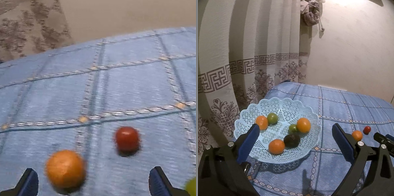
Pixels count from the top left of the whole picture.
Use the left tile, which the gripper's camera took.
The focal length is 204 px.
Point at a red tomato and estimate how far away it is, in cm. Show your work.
Pixel: (127, 138)
Endpoints: (127, 126), (127, 152)
Apparent size = 152 - 126 = 26 px
True size ≈ 2.7 cm
Distance = focal length · true size / apparent size = 204 · 2.7 / 26 = 21.2 cm
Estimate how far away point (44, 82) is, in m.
0.363
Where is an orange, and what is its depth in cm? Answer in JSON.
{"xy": [65, 168], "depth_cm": 18.4}
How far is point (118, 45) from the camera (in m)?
0.424
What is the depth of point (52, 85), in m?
0.349
